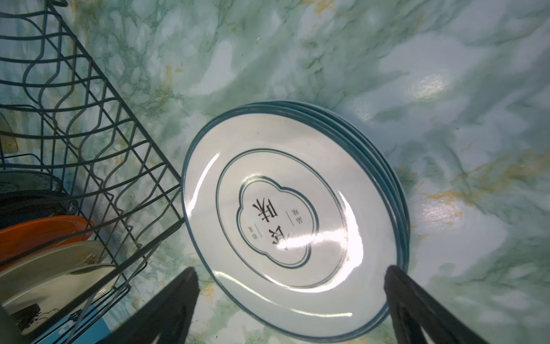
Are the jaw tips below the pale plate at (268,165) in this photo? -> Yes
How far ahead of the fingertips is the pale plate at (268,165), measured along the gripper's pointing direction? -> Approximately 6.4 cm
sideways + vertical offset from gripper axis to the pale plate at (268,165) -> 1.4 cm left; 2.6 cm up
